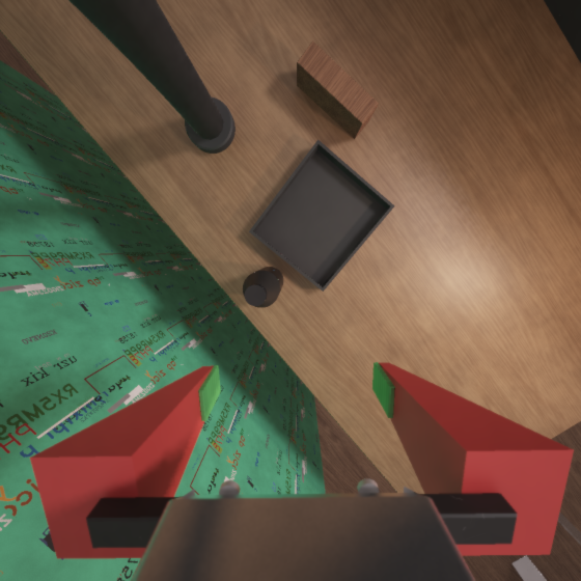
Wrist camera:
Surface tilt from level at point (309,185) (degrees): 0 degrees
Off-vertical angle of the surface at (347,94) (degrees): 90 degrees
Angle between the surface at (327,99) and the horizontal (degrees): 89 degrees
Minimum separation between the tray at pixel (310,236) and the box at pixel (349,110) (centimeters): 5 cm
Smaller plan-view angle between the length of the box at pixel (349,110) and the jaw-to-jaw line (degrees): 42 degrees
